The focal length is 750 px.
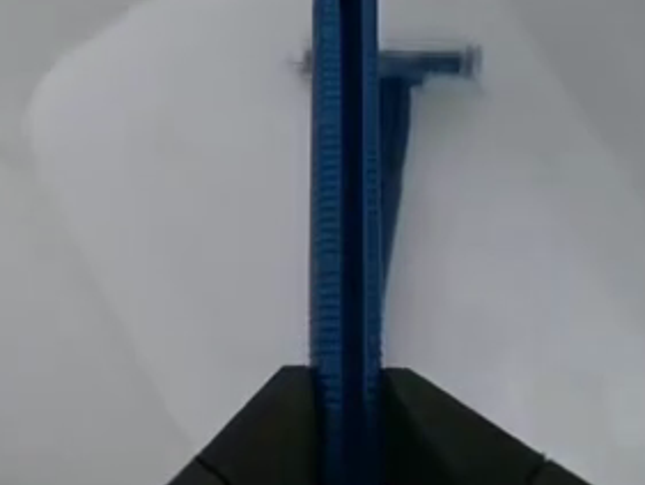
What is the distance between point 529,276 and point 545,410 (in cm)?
3.1

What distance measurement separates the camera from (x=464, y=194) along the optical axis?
17.9 cm

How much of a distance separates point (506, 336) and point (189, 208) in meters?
0.082

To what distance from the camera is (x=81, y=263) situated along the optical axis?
0.606 ft

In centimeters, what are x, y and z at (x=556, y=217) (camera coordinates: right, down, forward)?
(5.4, -0.6, 17.6)

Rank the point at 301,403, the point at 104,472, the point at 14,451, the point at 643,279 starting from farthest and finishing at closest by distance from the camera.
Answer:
the point at 643,279 > the point at 104,472 > the point at 14,451 > the point at 301,403

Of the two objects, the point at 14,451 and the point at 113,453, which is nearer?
the point at 14,451

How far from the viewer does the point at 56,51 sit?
18.7 centimetres

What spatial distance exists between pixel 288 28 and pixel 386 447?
123 millimetres

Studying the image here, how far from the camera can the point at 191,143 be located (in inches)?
7.33

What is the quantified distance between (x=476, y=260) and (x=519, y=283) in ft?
0.037

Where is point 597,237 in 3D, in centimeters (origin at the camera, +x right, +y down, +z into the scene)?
(6.3, -0.1, 17.5)

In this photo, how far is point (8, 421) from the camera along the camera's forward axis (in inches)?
4.83

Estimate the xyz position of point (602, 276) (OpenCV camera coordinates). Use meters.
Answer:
(0.064, 0.008, 0.174)

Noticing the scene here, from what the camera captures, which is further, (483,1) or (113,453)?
(483,1)

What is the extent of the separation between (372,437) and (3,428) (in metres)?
0.064

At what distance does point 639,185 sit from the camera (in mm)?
174

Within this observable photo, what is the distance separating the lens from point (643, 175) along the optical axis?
0.172 m

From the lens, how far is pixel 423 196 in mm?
180

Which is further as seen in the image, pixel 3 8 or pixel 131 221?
pixel 131 221

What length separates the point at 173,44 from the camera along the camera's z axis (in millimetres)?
189

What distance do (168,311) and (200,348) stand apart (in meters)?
0.012

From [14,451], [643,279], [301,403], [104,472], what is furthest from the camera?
[643,279]
